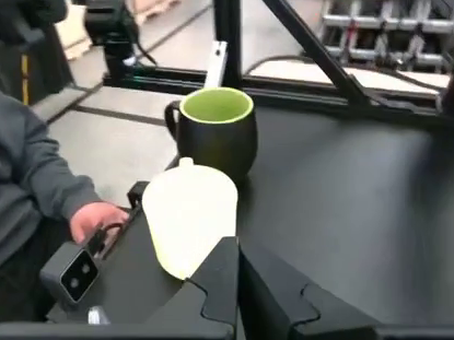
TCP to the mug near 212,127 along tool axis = 26.9 cm
